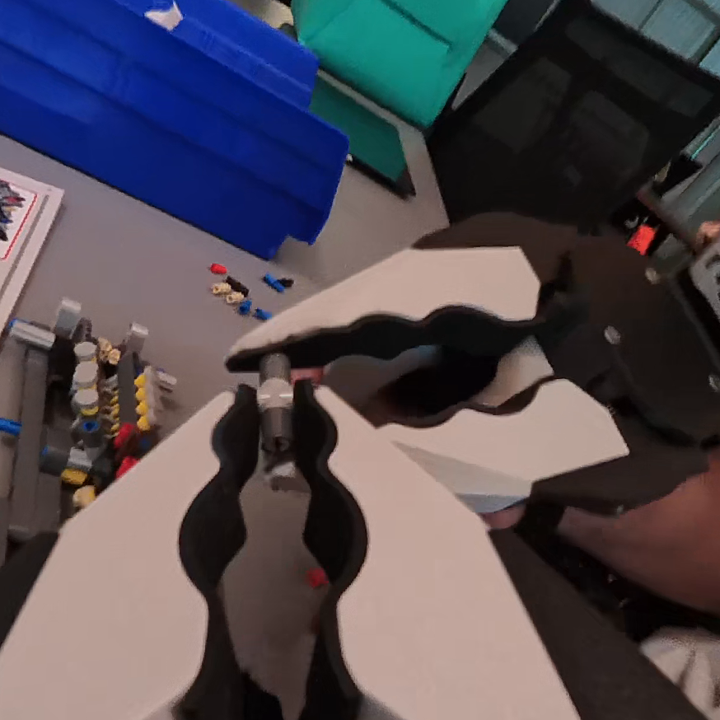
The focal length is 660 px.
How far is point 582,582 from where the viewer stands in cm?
35.0

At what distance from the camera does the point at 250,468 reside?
0.401 ft

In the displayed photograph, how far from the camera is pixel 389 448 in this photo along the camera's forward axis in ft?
0.379

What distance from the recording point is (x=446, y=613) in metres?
0.080

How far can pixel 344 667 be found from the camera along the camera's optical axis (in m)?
0.071

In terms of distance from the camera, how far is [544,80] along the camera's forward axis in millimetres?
1425

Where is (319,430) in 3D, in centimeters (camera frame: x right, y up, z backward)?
(-0.8, -1.4, -12.4)

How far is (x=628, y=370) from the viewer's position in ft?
0.664

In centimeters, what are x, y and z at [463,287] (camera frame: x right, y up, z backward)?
(2.7, 1.8, -18.9)

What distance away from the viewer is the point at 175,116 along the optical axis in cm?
42.5

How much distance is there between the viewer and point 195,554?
0.294ft

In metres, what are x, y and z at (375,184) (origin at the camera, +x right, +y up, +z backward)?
(0.012, 0.204, -0.865)

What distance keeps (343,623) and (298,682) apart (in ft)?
0.563
